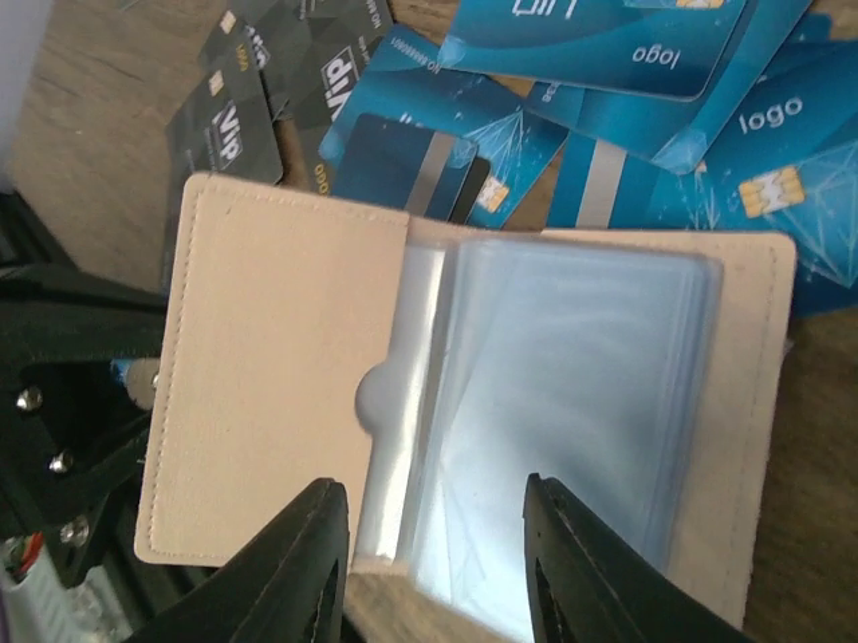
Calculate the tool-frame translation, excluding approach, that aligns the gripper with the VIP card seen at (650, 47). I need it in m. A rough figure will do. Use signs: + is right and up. [0.05, 0.08]
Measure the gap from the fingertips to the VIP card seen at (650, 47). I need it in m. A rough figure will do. 0.12
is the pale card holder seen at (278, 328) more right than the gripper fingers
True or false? false
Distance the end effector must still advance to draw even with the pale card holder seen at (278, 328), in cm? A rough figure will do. 5
